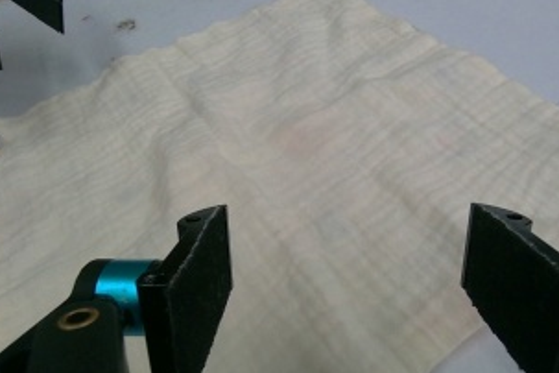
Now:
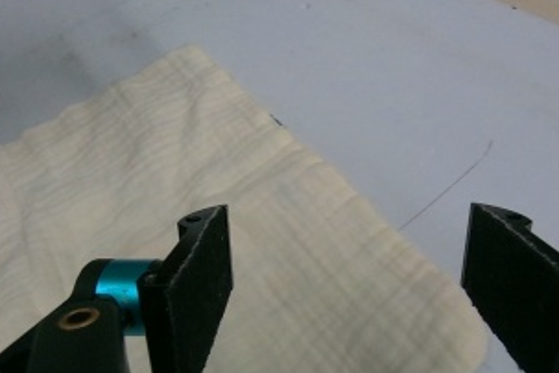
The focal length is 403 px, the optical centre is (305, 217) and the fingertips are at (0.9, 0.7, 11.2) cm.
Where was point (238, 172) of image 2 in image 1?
[392, 64]
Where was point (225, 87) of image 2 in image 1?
[363, 9]
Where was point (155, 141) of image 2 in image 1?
[306, 44]
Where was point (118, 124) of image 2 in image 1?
[266, 34]
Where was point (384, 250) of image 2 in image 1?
[546, 116]
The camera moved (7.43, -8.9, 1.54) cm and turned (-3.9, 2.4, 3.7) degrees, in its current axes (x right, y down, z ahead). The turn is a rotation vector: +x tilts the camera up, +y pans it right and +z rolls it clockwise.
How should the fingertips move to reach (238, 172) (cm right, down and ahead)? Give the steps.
Match in image 1: (392, 64)
Lens distortion: small
With the camera's turn undone = (392, 64) rotated by (3.9, -2.4, -3.7) degrees = (366, 28)
Shift in y = 28 - 172 = -144 px
Pixels from centre = 28 - 217 = -189 px
Depth = (focal length * move down - pixels from centre * move ahead) / shift = (403 * (-8.9) - (-189) * 1.54) / (-144) = (-3586.7 - (-291.06)) / (-144) = -3295.64 / (-144) = 22.9 cm
Right of the camera = (x - centre x) * depth / focal length = (238 - 305) * 22.9 / 403 = -3.8 cm
Down from the camera = (y - centre y) * depth / focal length = (172 - 217) * 22.9 / 403 = -2.6 cm
Offset = (right, down, depth) - fingertips = (-3.8, -2.6, 22.9) - (0.9, 0.7, 11.2) = (-4.7, -3.3, 11.7) cm
If I closed now, would that point be between the fingertips? no
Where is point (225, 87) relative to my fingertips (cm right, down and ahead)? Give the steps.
Match in image 1: (363, 9)
Lens distortion: small
With the camera's turn undone = (363, 9) rotated by (3.9, -2.4, -3.7) degrees = (333, -29)
Shift in y = -29 - 87 = -116 px
Pixels from centre = -29 - 217 = -246 px
Depth = (focal length * move down - pixels from centre * move ahead) / shift = (403 * (-8.9) - (-246) * 1.54) / (-116) = (-3586.7 - (-378.84)) / (-116) = -3207.86 / (-116) = 27.7 cm
Right of the camera = (x - centre x) * depth / focal length = (225 - 305) * 27.7 / 403 = -5.5 cm
Down from the camera = (y - centre y) * depth / focal length = (87 - 217) * 27.7 / 403 = -8.9 cm
Offset = (right, down, depth) - fingertips = (-5.5, -8.9, 27.7) - (0.9, 0.7, 11.2) = (-6.4, -9.6, 16.5) cm
If I closed now, would that point be between the fingertips? no
